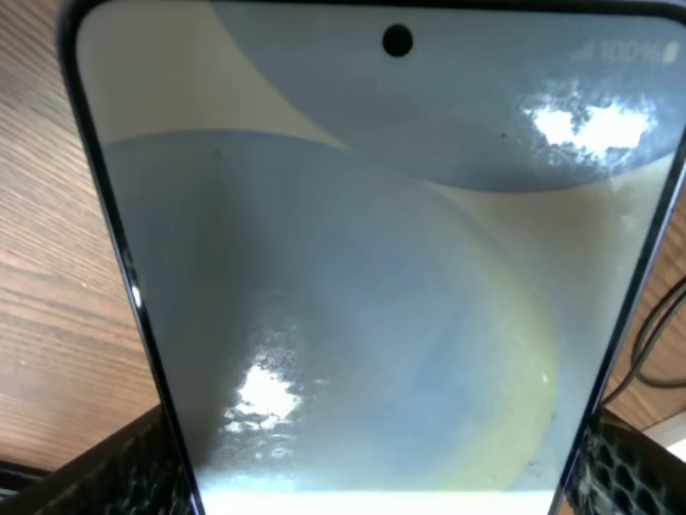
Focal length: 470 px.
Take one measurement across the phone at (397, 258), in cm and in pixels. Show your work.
True size ≈ 7.6 cm
Edges: (118, 258), (652, 258)
Size in pixels = 652 - 118 = 534 px
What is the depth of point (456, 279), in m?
0.069
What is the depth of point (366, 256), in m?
0.066
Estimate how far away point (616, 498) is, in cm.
7.7
